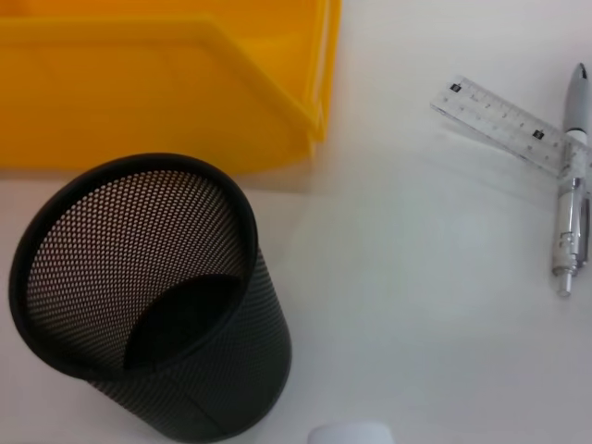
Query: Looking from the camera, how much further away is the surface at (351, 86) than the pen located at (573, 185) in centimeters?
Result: 7.0 centimeters.
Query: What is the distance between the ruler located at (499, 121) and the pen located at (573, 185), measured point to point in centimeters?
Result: 5.0 centimeters.
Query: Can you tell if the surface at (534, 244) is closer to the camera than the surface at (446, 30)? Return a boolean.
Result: True
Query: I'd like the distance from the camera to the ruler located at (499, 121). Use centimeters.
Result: 30.5 centimeters.
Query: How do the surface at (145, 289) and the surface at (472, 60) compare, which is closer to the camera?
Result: The surface at (145, 289).
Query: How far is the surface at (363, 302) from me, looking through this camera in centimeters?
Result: 27.7 centimeters.
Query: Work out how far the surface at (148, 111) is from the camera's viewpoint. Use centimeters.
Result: 27.7 centimeters.
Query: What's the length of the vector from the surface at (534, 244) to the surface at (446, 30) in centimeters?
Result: 16.4 centimeters.
